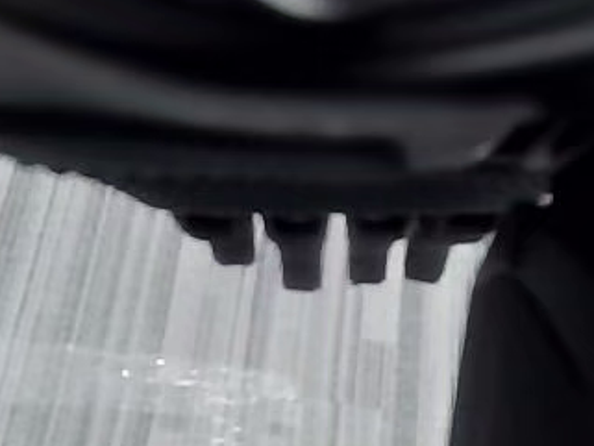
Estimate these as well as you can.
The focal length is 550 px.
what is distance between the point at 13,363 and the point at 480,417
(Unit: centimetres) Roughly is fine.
58 centimeters.
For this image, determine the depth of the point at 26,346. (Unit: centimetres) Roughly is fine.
55 centimeters.
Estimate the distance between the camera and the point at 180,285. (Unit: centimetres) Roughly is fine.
61 centimeters.
